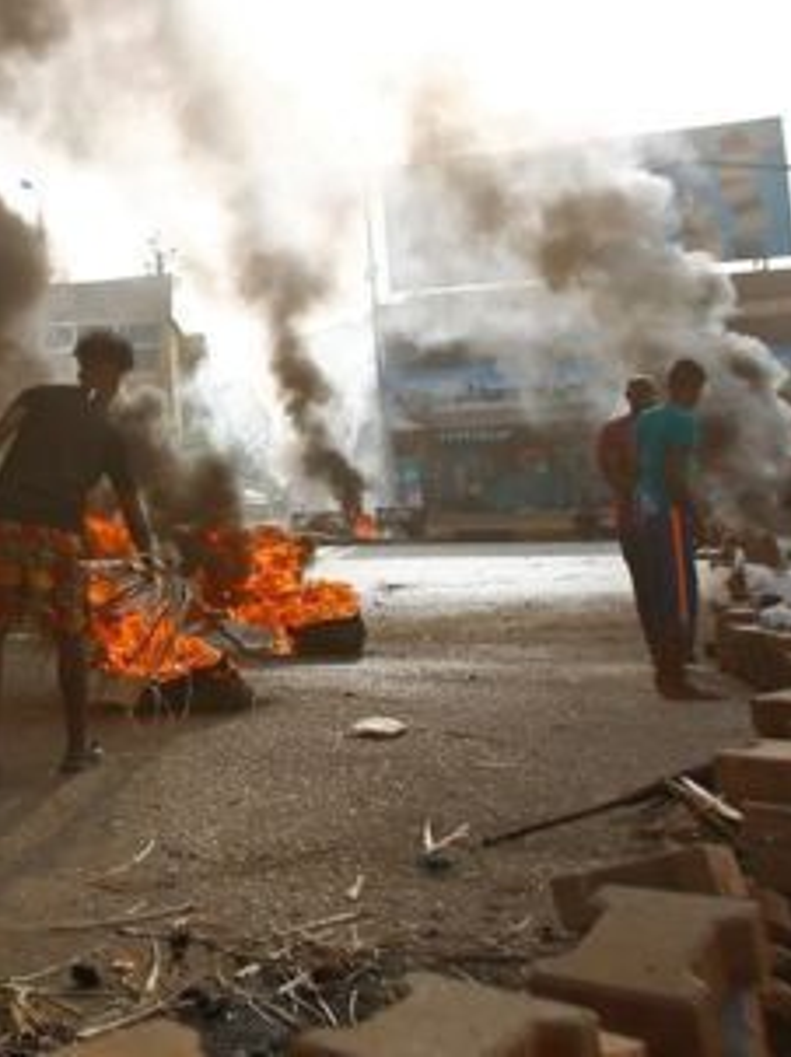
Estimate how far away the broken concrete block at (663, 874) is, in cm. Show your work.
Endpoints: (552, 906), (742, 867)
Real size ~ 35.8 cm
Size in pixels = sqrt((742 - 552)**2 + (906 - 867)**2) = 194 px
Focal length ~ 1190 px
Depth = focal length * real size / size in pixels = 1190 * 35.8 / 194 = 219.6 cm
